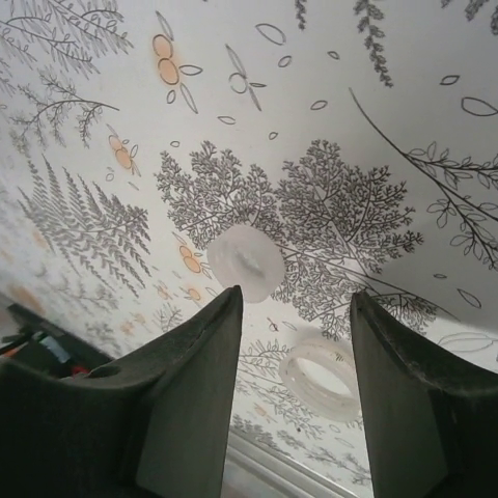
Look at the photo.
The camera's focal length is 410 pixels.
my fingertips and the upturned whitish cap at pixel (x=321, y=376): how far apart?
A) 6.5cm
B) 13.4cm
C) 9.3cm
D) 19.4cm
A) 6.5cm
